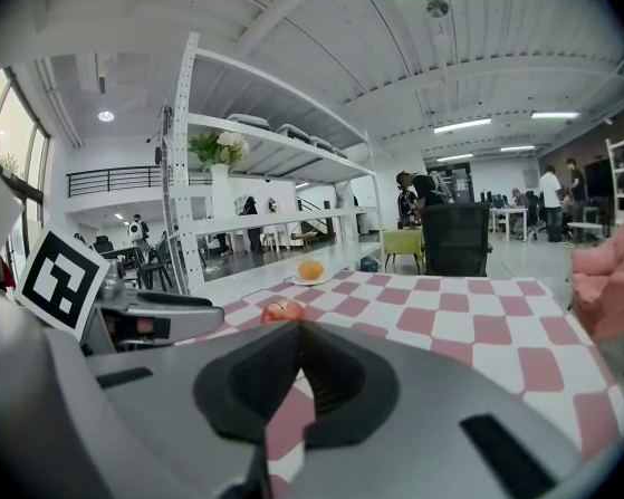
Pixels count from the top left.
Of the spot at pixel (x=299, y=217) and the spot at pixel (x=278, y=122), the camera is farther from the spot at pixel (x=278, y=122).
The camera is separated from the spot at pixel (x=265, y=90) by 0.782 m.
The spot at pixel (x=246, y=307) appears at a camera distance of 0.441 m.
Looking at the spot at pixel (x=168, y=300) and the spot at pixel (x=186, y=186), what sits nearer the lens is the spot at pixel (x=168, y=300).
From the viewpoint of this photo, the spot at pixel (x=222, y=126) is 0.530 m away.
